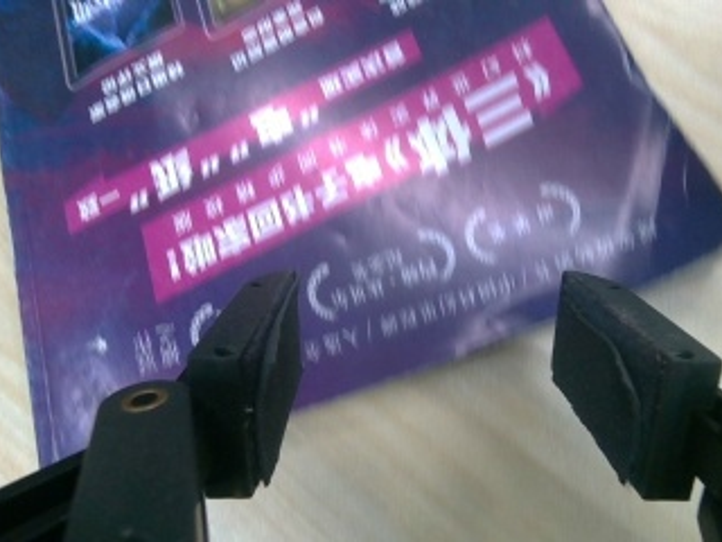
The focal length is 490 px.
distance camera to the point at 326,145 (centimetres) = 14.1
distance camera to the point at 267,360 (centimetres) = 7.4
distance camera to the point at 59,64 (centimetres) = 16.0
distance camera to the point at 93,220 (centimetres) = 14.5
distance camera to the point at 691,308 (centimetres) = 12.4
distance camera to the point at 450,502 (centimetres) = 12.0
